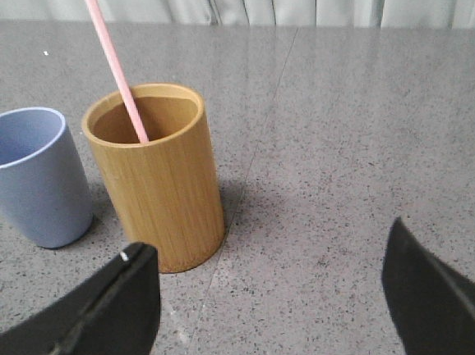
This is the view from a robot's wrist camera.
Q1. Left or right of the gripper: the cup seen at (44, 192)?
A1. Left

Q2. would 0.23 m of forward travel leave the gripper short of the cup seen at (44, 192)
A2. No

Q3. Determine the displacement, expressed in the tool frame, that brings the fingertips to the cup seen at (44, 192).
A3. 0.168 m to the left, 0.063 m down, 0.182 m forward

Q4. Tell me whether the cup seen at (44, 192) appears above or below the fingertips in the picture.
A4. Above

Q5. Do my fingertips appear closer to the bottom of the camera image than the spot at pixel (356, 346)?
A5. No

